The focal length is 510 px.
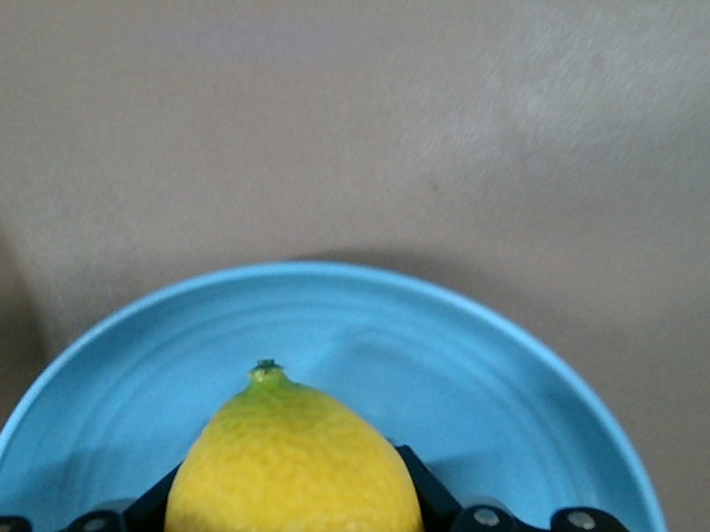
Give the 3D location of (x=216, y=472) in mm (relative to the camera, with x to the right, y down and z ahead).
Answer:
(-30, 45, 108)

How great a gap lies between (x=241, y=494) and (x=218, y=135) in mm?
109

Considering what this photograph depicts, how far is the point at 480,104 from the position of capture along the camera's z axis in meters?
0.158

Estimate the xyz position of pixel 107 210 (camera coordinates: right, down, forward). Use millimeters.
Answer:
(-82, -18, 166)

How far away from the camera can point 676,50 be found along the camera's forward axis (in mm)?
154

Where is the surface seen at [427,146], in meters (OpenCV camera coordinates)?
(0.023, -0.037, 0.160)

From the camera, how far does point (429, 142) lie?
0.525 feet

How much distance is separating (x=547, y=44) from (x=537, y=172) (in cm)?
3.8

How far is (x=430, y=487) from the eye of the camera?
124 millimetres

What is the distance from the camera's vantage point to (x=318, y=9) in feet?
0.513

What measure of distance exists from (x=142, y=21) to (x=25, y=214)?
2.94 inches

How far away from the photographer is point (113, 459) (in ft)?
0.560

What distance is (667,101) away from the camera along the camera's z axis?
0.510 feet

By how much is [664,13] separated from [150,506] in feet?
0.633

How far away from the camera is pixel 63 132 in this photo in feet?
0.536

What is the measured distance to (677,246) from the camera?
0.160 metres

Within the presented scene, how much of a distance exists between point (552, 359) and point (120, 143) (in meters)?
0.158
